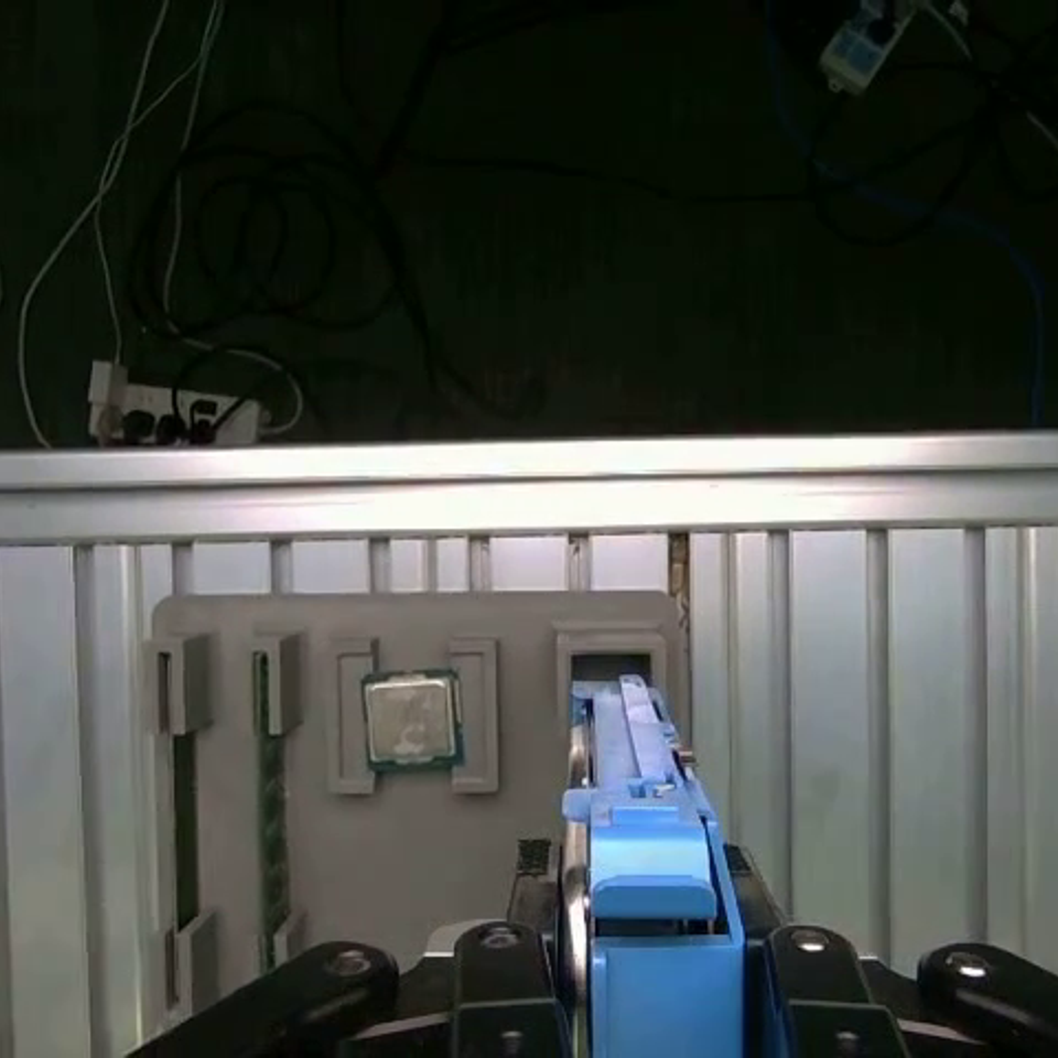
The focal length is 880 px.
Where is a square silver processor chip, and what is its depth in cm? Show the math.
Position in the image: (411, 719)
Opposite edges: (410, 670), (415, 767)
Size in the image = sqrt((415 - 410)**2 + (767 - 670)**2) = 97 px
Real size ~ 3.7 cm
Distance = focal length * real size / size in the image = 880 * 3.7 / 97 = 33.6 cm
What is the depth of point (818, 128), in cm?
117.7
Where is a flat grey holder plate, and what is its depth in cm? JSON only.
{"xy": [508, 627], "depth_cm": 34.3}
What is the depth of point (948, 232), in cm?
118.3
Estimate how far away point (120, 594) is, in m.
0.349
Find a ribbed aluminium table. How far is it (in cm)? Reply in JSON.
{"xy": [986, 706], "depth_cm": 35.3}
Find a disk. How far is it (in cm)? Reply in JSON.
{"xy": [642, 871], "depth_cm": 12.1}
